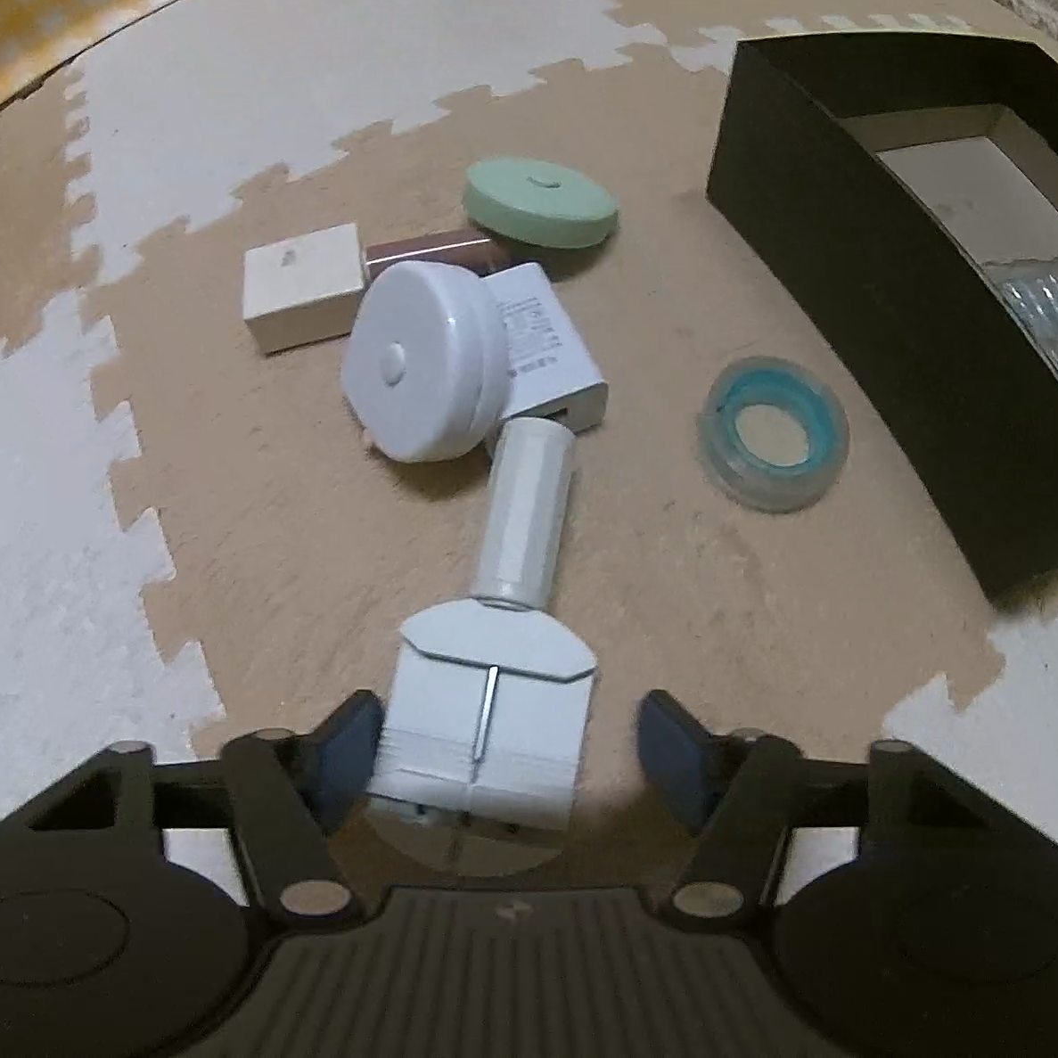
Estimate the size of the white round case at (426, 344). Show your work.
True span ≈ 5.0 cm
Opposite edges: (426, 261), (426, 462)
Apparent span = 462 - 261 = 201 px
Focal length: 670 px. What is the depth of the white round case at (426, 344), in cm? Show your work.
Distance = focal length × true span / apparent span = 670 × 5.0 / 201 = 16.7 cm
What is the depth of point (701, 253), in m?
0.207
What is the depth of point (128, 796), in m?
0.077
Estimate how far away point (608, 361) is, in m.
0.195
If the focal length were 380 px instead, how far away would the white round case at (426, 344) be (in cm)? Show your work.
Distance = focal length × true span / apparent span = 380 × 5.0 / 201 = 9.5 cm
